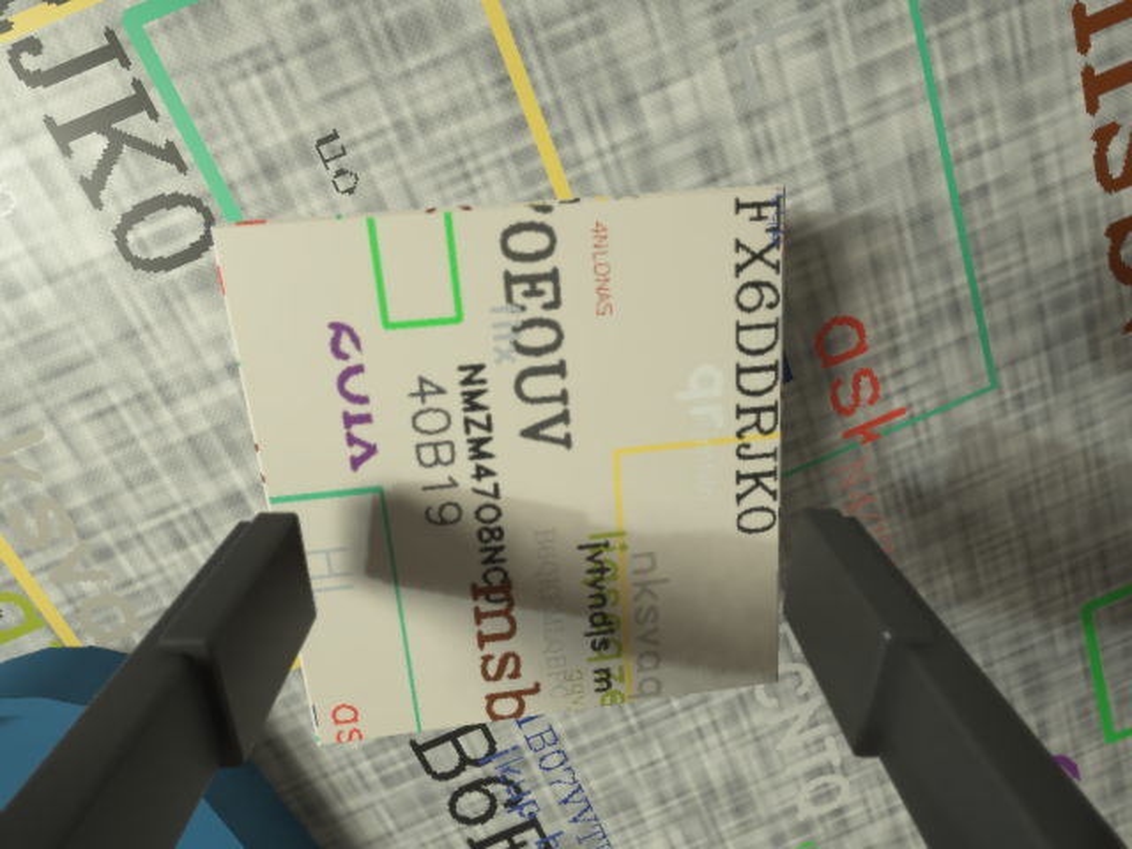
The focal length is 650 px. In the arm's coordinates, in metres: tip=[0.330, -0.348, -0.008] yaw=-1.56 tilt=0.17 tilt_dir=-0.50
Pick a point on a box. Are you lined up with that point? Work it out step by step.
Box: pixel (520, 448)
Where the gripper would land: (542, 519)
Offset right in the picture ≈ -0.004 m
Offset up in the picture ≈ 0.014 m
Picture right, in the arm's axes = (cos(yaw), sin(yaw)) = (cos(-1.56), sin(-1.56)) = (0.011, -1.000)
Picture up, in the arm's axes = (-sin(yaw), cos(yaw)) = (1.000, 0.011)
Move = offset right * picture right + offset up * picture up = -0.004 * (0.011, -1.000) + 0.014 * (1.000, 0.011) = (0.014, 0.004) m
Goal = tip + move = (0.330, -0.348) + (0.014, 0.004) = (0.344, -0.344) m
Length of the move = sqrt(0.014^2 + 0.004^2) = 0.015 m
Lined up (within 0.02 m)? 0.015 < 0.02, so yes
